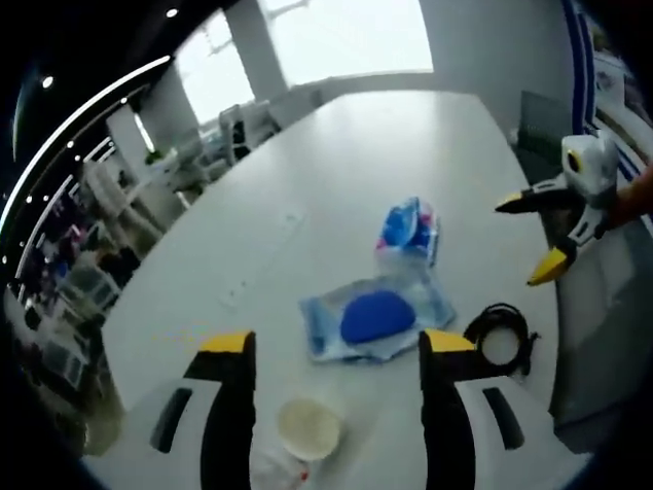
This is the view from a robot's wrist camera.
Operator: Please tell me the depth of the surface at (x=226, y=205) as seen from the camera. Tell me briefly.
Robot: Approximately 68.7 cm.
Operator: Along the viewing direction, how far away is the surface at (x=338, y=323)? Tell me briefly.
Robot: I'd say 31.0 cm.
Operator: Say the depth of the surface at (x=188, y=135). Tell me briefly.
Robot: Maybe 218.4 cm.
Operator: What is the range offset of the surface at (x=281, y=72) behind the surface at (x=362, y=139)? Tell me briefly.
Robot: Depth difference is 129.6 cm.
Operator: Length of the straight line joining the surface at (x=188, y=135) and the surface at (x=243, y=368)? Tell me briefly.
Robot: About 313.6 cm.
